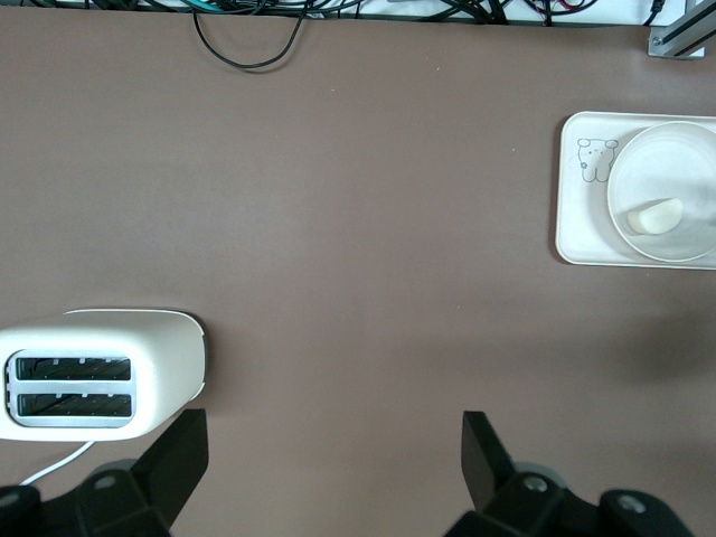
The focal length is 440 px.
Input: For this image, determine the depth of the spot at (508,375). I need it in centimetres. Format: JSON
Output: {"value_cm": 64.6}
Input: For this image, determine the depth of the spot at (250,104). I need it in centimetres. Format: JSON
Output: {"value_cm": 62.7}
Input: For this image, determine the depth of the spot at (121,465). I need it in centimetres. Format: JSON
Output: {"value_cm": 11.4}
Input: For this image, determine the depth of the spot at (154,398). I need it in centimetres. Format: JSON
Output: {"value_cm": 49.0}
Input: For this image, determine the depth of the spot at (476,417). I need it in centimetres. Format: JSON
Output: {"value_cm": 14.3}
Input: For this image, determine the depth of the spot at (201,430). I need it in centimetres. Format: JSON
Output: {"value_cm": 14.8}
